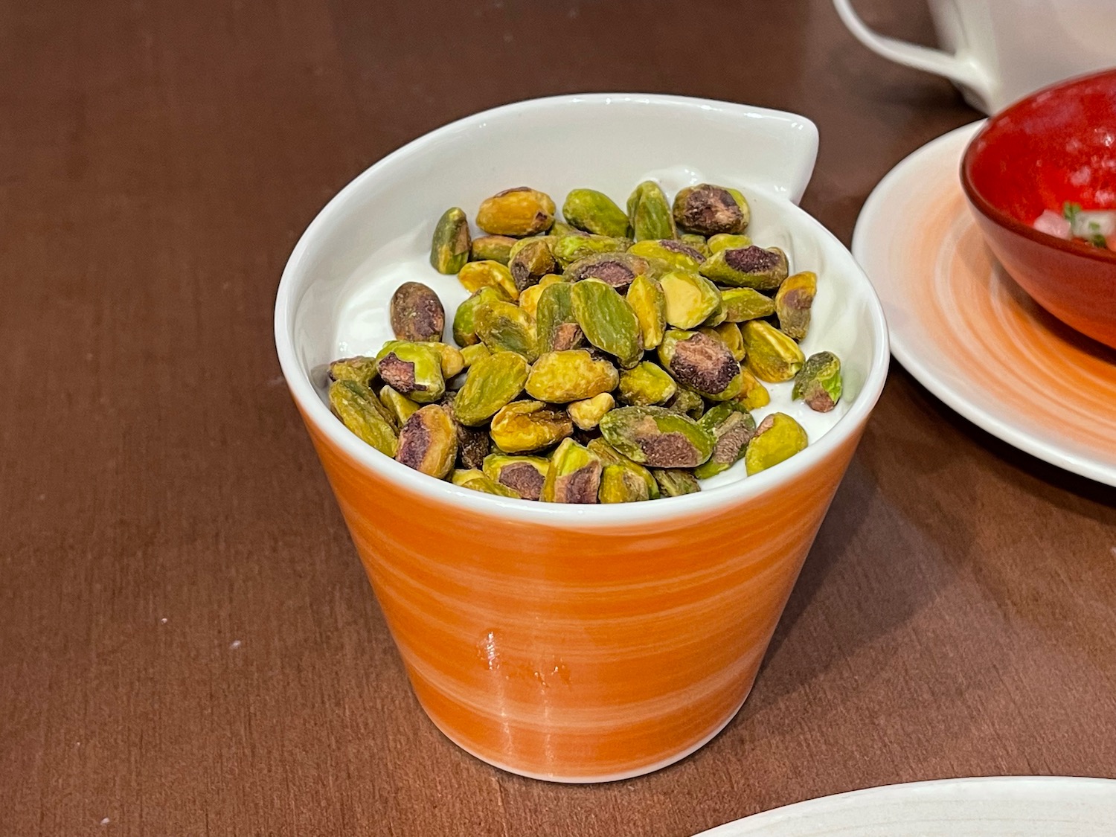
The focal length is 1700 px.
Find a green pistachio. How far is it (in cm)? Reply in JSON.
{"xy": [656, 437], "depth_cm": 24.0}
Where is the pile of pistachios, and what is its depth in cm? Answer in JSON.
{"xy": [593, 350], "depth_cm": 24.9}
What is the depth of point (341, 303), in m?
0.27
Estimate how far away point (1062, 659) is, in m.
0.28
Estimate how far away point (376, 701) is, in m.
0.28
